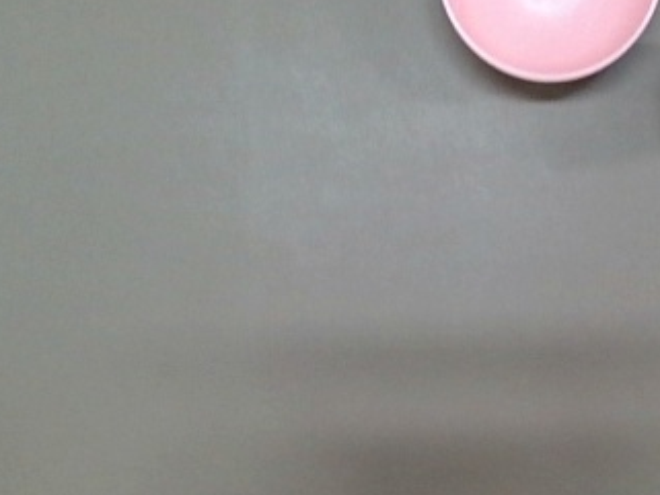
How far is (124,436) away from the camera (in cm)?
57.5

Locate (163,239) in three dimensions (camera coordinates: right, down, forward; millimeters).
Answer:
(-111, -4, 565)

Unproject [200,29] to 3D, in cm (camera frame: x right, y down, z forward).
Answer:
(-8.3, -14.2, 55.6)

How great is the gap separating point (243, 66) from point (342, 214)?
0.117 metres

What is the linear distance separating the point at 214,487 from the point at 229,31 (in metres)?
0.312

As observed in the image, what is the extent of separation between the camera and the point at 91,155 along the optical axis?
0.570 meters

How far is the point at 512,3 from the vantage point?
1.679ft

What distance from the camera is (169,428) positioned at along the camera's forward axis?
570 mm

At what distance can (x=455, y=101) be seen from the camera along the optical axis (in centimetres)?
53.4

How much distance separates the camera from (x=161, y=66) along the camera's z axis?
56.1 cm

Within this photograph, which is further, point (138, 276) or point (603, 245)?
point (138, 276)

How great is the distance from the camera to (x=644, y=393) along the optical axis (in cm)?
52.2

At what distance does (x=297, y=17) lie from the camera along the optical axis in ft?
1.793

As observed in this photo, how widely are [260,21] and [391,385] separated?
258 millimetres

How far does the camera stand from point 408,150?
0.539m

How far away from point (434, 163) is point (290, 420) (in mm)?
203

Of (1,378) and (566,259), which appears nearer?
(566,259)

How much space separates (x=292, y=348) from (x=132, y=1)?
0.252 meters

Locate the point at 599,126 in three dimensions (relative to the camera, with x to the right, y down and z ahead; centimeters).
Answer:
(18.0, -8.2, 52.0)

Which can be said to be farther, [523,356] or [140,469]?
[140,469]

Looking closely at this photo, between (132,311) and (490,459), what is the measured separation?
0.268 m
